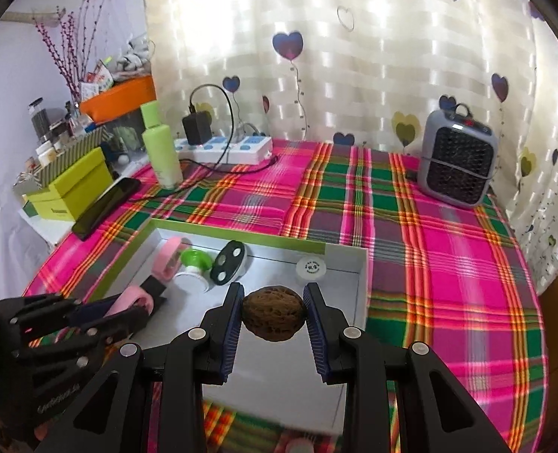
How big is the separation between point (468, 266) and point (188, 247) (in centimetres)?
32.4

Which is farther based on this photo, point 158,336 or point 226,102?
point 226,102

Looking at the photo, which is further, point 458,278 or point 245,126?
point 245,126

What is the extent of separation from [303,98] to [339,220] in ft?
0.989

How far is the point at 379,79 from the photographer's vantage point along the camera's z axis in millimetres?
356

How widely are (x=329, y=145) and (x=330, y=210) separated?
0.692 feet

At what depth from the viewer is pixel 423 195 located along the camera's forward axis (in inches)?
11.70

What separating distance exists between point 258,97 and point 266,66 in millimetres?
81

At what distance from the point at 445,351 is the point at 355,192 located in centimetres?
23.4

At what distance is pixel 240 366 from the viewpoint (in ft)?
0.506

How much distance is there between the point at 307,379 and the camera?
0.468 ft

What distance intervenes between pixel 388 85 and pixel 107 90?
617 mm

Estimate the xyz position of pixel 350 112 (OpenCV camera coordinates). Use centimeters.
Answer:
(14.6, -23.0, 41.2)

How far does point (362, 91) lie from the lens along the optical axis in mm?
381

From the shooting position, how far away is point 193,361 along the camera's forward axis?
0.207 feet

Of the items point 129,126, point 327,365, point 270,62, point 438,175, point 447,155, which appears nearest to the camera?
point 327,365

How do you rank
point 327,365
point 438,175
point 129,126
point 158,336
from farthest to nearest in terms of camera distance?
point 129,126 → point 438,175 → point 158,336 → point 327,365

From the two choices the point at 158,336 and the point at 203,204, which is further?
the point at 203,204

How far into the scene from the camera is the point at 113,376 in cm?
4.7

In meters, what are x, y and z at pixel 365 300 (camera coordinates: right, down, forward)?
(0.062, 0.052, 0.150)

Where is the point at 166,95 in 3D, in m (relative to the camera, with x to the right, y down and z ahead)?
(-0.286, -0.340, 0.474)

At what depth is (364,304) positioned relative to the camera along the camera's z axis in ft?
0.500

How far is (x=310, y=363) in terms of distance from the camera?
0.152 metres
